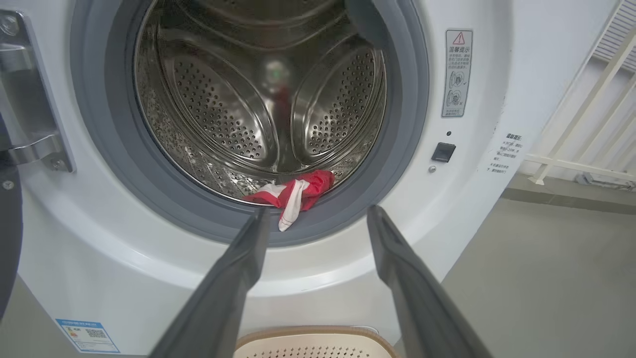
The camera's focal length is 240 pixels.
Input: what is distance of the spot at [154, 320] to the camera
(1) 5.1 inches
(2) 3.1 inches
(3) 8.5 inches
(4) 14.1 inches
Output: (4) 14.1 inches
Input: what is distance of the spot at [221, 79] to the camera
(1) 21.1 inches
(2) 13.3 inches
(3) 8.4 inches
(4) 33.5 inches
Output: (1) 21.1 inches
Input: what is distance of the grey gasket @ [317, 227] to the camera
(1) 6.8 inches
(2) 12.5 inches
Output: (2) 12.5 inches
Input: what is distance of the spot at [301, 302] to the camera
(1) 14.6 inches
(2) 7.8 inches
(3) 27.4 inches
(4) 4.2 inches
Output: (1) 14.6 inches
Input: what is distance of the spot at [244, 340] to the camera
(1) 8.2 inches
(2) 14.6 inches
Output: (2) 14.6 inches
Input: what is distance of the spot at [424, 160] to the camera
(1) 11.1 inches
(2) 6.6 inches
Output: (1) 11.1 inches
